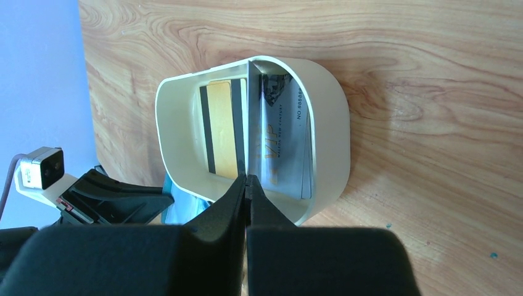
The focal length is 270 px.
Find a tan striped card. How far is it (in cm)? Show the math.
Location: (222, 126)
Endpoints: (222, 80), (229, 177)
Apparent span = sqrt((229 - 222)^2 + (177 - 80)^2) = 97 px
Actual span ≈ 8.8 cm
Depth = focal length * actual span / apparent span = 270 * 8.8 / 97 = 24.5 cm
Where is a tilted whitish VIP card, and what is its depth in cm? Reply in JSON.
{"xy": [277, 148], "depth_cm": 19.0}
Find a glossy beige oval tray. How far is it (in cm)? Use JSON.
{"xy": [327, 123], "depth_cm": 13.5}
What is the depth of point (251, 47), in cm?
20.8
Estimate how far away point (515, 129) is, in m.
0.106
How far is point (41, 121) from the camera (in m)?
0.644
